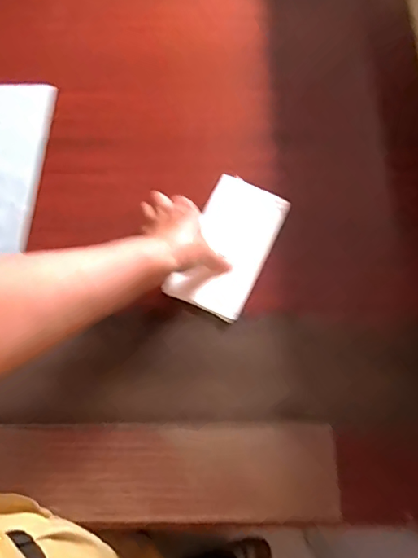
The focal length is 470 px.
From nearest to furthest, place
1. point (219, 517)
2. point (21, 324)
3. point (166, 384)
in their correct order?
point (21, 324) < point (219, 517) < point (166, 384)

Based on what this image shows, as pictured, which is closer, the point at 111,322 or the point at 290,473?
the point at 290,473

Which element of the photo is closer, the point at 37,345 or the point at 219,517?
the point at 37,345

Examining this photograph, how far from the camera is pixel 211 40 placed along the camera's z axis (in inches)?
27.60

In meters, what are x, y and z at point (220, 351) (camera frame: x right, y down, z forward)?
(0.014, 0.083, 0.533)

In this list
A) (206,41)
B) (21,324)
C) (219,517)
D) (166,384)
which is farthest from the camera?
(206,41)

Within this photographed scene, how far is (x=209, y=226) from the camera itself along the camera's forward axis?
0.574 metres

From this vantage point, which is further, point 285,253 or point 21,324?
point 285,253

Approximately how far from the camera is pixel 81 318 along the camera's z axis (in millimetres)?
392

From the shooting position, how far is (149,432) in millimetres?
502

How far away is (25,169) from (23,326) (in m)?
0.347

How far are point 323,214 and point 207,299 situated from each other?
177mm

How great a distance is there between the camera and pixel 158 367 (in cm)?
53.5

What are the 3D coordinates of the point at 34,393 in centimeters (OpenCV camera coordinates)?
(-19.7, 12.9, 53.0)

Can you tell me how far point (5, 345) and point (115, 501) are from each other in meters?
0.233

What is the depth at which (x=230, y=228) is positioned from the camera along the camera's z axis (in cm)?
57.8

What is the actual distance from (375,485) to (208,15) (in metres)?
0.686

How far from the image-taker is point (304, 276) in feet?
1.811

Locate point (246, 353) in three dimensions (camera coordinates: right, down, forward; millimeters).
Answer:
(42, 84, 528)

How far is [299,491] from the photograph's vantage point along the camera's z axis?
0.464 meters

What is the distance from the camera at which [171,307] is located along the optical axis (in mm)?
551

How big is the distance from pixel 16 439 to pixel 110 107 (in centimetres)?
45.2

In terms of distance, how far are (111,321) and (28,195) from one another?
213mm
